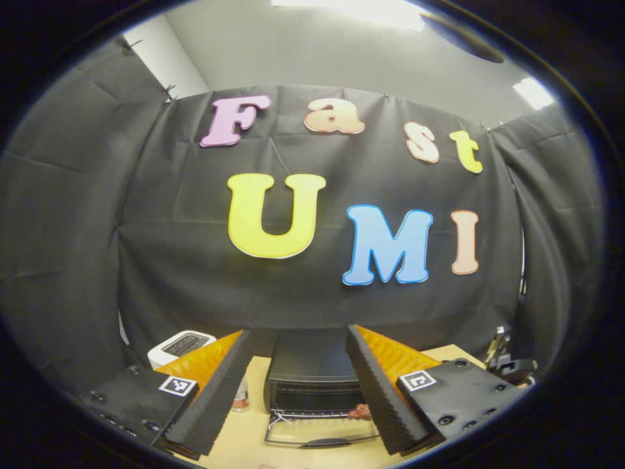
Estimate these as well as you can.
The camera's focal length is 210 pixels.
> Pick the farther one: the point at (344, 361) or the point at (407, 290). Reply in plain English.
The point at (407, 290) sits farther back.
> What's the depth of the point at (379, 157) in this frame (inches)? Reply in plain English.
30.5 in.
> I need to know if the point at (431, 281) is closer than 10 in to the camera.
No.
> What is the distance between the point at (344, 361) and the point at (431, 281), measured point to point (inches)? Reply in plain English.
Close to 20.8 in.
> Give me the direct distance from the point at (376, 274) to the point at (415, 173). (Unit: inches) Reply in plain English.
Around 19.9 in.
> Quick one: depth of the point at (376, 274) (inches)? Reply in plain English.
Approximately 28.8 in.
